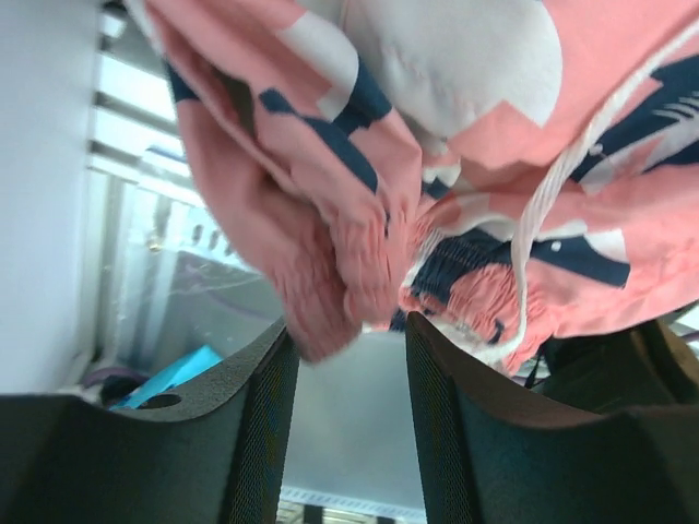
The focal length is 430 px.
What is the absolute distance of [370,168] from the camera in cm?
10.3

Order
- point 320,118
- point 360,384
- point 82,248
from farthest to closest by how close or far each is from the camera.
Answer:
point 360,384 > point 82,248 > point 320,118

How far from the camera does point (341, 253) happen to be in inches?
4.29

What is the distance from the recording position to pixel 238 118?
4.00 inches

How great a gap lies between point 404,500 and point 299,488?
13.1 centimetres

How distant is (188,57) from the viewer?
0.097m

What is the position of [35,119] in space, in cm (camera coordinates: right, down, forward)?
(-13.3, -6.0, 17.4)

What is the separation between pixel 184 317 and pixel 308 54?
0.949 feet

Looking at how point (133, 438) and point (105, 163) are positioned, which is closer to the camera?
point (133, 438)

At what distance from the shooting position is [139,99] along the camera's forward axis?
8.76 inches

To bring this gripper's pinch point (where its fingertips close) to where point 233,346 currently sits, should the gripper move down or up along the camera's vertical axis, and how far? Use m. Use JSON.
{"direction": "down", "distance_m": 0.049}

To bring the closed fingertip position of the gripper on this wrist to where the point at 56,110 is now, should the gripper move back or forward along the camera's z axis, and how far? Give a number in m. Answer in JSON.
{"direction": "forward", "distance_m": 0.038}

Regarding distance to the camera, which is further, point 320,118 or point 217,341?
point 217,341

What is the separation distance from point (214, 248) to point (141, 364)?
0.510 feet

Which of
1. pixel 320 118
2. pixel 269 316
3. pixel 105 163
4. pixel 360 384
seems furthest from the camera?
pixel 360 384

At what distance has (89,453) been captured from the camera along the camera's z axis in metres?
0.037

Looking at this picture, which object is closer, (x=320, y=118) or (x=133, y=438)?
(x=133, y=438)

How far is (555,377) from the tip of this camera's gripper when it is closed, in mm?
134

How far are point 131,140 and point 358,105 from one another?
190mm

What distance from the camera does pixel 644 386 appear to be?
0.184 meters

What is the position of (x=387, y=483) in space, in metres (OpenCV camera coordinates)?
(0.036, 0.258, 0.500)

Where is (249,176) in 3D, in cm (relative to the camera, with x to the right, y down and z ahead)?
(-2.8, -2.3, 11.0)

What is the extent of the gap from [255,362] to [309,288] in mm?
27

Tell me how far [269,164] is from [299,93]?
0.019m

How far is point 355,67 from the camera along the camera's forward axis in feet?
0.314

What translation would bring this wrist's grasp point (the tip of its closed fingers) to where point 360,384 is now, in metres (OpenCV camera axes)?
(0.005, 0.090, 0.243)

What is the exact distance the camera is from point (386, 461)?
47.1cm
